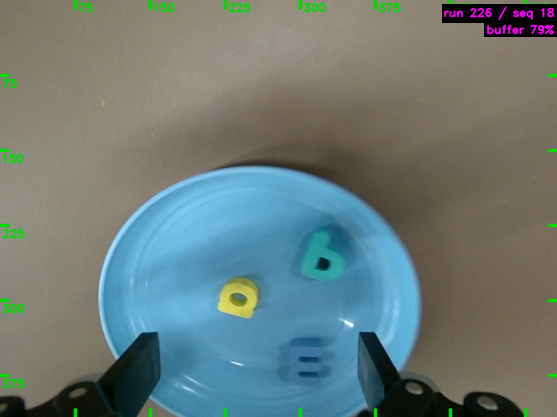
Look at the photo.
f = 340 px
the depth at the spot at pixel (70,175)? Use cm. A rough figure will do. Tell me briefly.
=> 21 cm.
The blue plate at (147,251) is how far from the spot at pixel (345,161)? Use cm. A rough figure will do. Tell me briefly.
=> Just about 13 cm.
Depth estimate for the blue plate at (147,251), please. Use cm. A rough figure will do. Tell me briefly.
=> About 21 cm.
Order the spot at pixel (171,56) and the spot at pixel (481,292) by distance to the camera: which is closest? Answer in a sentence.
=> Pretty sure it's the spot at pixel (171,56).
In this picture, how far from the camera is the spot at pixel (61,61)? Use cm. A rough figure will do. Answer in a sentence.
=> It's roughly 19 cm from the lens.
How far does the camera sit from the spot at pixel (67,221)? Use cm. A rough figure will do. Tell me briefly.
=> About 22 cm from the camera.
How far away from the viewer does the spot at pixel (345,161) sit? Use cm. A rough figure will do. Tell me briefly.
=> 20 cm from the camera.
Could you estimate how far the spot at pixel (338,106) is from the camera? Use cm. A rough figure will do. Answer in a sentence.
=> I'd estimate 19 cm.
